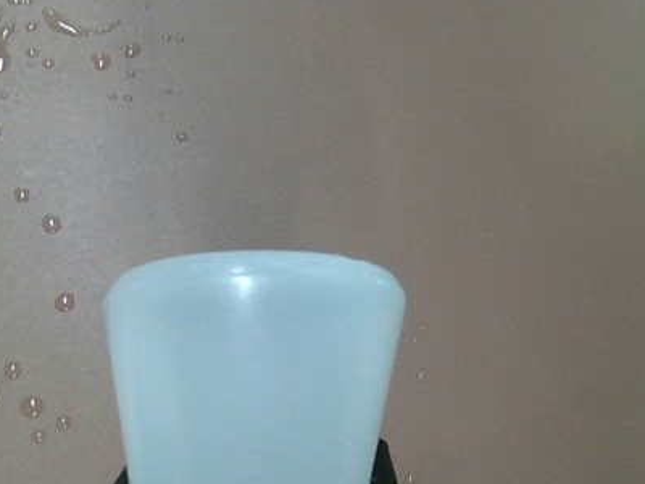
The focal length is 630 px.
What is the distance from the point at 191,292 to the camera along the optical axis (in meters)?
0.13

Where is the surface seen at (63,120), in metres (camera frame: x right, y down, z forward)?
(-0.147, -0.069, 0.348)

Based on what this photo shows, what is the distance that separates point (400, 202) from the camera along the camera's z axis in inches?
14.73

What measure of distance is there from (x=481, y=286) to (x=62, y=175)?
0.25 meters

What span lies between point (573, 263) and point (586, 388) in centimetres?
7.4

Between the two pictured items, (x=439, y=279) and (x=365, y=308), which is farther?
(x=439, y=279)

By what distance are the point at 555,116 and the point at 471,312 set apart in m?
0.14

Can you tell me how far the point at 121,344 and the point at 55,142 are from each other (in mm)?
244

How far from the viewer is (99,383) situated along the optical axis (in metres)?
0.32

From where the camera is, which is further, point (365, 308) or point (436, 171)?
point (436, 171)

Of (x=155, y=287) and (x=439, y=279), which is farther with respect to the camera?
(x=439, y=279)

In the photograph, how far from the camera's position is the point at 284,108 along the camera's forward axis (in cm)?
37.5

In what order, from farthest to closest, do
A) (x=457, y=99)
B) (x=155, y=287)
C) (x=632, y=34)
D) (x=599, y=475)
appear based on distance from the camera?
(x=632, y=34), (x=457, y=99), (x=599, y=475), (x=155, y=287)

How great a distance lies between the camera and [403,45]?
15.73 inches

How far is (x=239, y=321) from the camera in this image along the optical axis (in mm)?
130

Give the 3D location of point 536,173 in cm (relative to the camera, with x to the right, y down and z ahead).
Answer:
(13.4, -4.3, 39.6)

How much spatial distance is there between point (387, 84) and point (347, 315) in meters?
0.28

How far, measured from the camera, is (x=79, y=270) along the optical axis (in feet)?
1.09

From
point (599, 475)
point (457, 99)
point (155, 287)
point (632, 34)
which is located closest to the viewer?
point (155, 287)

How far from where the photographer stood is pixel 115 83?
35.9 cm

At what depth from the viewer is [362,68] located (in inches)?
15.38

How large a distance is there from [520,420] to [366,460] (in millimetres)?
248

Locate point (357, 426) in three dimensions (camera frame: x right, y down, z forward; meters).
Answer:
(0.007, 0.040, 0.137)
